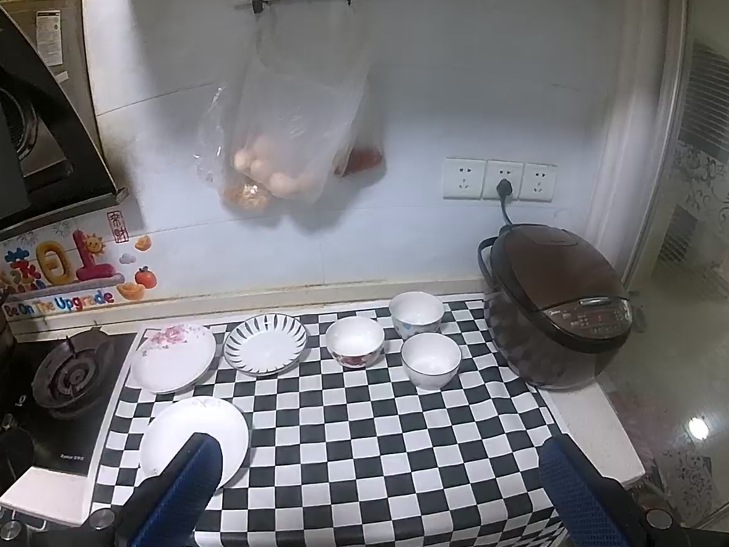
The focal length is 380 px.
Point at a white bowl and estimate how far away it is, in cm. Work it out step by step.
Pixel: (429, 357)
Endpoints: (401, 361), (460, 361)
Size in the image = 460 - 401 = 59 px
Real size ≈ 10.3 cm
Distance from the camera = focal length × real size / size in the image = 380 × 10.3 / 59 = 66.3 cm
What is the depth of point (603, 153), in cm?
60.4
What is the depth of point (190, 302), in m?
0.804
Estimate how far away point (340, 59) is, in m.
0.493
